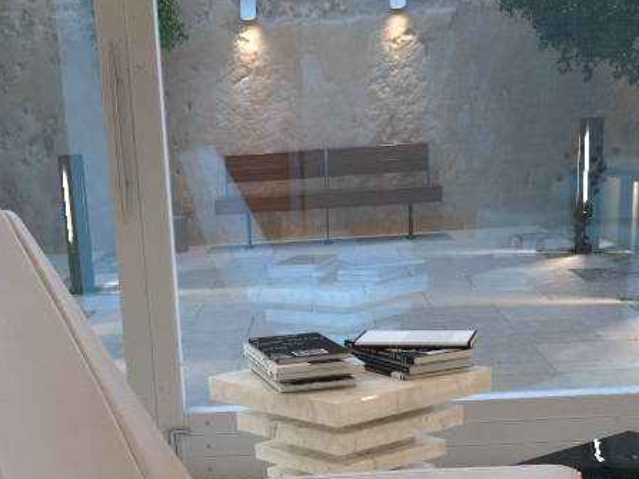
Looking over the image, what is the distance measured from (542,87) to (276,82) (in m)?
0.78

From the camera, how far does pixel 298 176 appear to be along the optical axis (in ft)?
13.1

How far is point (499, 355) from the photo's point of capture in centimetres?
404

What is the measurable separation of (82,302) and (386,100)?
1110mm

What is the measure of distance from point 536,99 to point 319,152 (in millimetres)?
648

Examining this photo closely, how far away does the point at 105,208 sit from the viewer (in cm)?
400

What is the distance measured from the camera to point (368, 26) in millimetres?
3958

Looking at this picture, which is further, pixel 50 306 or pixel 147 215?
pixel 147 215

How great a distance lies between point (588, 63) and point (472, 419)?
1.07m

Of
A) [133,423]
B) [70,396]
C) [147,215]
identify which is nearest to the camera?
[70,396]

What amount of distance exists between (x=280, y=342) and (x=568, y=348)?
127cm

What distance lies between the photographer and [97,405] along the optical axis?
76.0 inches

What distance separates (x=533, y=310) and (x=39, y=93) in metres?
1.65

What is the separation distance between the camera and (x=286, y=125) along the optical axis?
3.98 meters

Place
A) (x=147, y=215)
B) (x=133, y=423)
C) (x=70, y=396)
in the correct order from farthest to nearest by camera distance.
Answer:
(x=147, y=215), (x=133, y=423), (x=70, y=396)

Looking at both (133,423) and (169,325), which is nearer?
(133,423)

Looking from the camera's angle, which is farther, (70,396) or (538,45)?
(538,45)

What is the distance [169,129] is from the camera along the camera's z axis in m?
3.98

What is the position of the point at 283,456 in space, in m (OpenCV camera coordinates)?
(-0.08, 0.52, 3.06)

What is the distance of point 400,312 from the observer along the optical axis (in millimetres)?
4033

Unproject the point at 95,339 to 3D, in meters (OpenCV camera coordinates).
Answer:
(-0.36, 0.15, 2.02)

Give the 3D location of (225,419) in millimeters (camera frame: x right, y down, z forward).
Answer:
(-297, 558, 3997)

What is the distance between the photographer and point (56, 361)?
74.2 inches
